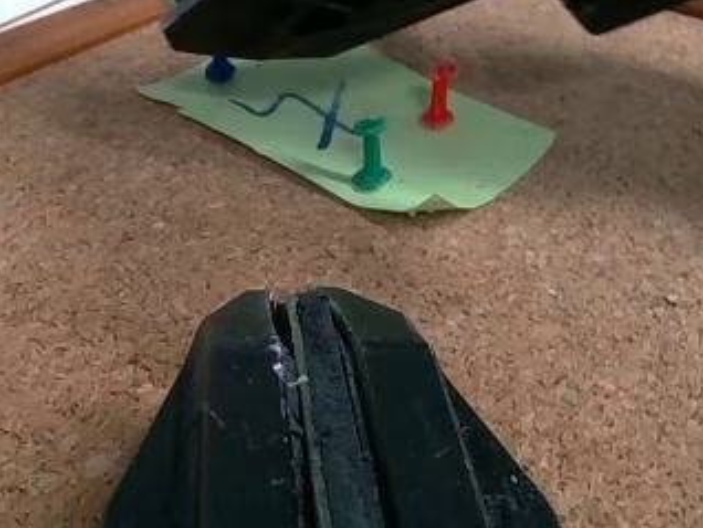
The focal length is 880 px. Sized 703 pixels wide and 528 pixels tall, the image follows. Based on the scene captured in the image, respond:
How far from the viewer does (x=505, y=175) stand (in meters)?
0.18

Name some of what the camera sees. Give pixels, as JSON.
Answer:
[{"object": "green note", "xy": [354, 127]}]

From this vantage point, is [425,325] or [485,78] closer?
[425,325]

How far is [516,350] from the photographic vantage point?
138 mm

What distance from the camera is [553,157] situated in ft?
0.62

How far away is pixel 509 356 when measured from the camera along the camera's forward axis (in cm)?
13.7

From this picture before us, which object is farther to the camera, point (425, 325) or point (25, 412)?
point (425, 325)

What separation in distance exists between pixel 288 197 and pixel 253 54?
1.12 inches

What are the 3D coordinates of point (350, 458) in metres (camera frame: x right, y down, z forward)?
(0.000, 0.015, 0.068)

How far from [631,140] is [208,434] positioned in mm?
154

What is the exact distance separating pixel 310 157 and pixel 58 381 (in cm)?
7.6

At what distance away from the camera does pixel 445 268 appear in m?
0.15

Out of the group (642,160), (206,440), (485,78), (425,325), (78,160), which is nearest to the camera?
(206,440)

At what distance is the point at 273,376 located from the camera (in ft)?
0.25

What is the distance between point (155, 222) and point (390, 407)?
0.294ft

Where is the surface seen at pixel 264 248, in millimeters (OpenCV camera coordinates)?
(-15, -3, 150)

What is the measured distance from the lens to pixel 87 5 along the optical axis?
212mm

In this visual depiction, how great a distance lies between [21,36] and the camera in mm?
194
